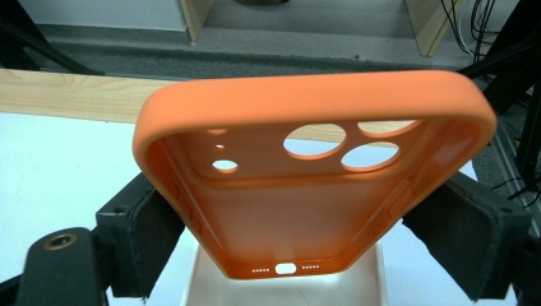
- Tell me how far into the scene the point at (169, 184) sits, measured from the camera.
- 6.5 cm
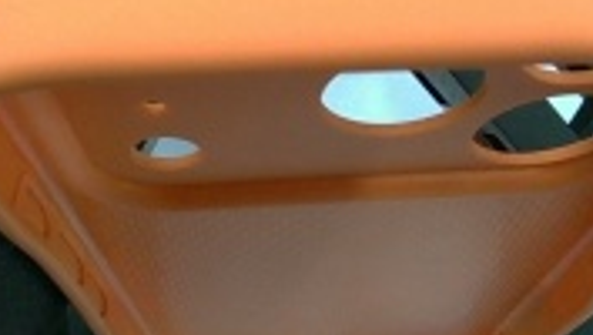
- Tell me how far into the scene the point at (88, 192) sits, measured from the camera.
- 7.2 cm
